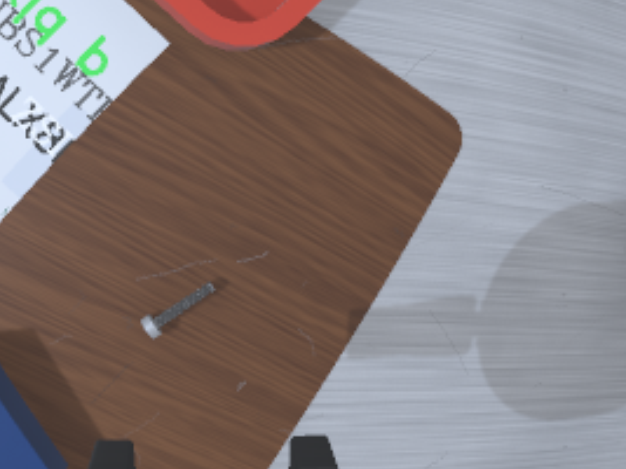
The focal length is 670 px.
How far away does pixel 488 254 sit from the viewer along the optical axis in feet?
0.806

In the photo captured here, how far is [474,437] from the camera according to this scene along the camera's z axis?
0.852 ft

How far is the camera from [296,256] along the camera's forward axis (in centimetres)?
22.5

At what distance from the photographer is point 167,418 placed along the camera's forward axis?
0.730 ft

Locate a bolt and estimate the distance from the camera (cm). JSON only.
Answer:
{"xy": [174, 310], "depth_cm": 21.1}

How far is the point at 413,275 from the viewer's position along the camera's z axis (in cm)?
23.9

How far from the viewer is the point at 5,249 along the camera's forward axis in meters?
0.198
